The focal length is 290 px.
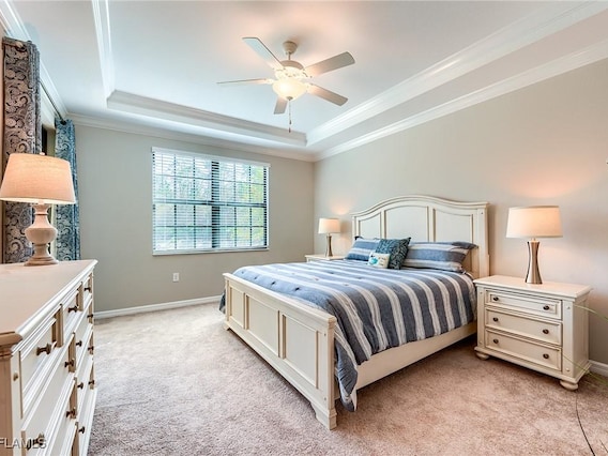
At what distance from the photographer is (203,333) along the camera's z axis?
3.23 meters

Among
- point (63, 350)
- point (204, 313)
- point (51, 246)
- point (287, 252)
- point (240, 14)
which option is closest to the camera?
point (63, 350)

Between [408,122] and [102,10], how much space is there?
128 inches

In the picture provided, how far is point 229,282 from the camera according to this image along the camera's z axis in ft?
10.5

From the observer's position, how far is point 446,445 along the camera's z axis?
1520 mm

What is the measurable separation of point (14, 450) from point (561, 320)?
113 inches

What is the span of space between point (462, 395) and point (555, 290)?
1.06 metres

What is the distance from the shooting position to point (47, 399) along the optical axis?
0.92m

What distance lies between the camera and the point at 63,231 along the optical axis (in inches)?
133

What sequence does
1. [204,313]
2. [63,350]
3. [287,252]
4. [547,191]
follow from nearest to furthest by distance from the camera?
[63,350] < [547,191] < [204,313] < [287,252]

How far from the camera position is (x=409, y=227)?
146 inches

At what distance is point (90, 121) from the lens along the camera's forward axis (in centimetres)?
377

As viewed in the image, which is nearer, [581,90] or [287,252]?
[581,90]

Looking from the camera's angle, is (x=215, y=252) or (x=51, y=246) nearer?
(x=51, y=246)

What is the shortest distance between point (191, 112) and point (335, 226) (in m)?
2.63

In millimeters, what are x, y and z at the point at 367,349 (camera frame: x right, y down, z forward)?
(407, 770, 1815)

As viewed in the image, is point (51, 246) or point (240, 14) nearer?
point (240, 14)

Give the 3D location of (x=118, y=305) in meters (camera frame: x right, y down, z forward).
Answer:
(-2.46, 1.03, 3.93)

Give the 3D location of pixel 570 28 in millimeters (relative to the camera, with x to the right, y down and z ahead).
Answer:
(1902, -1426, 1988)

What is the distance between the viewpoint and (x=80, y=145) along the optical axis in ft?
12.4

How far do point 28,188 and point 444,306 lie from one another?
114 inches

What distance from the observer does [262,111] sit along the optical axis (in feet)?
12.8

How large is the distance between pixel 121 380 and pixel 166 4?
110 inches
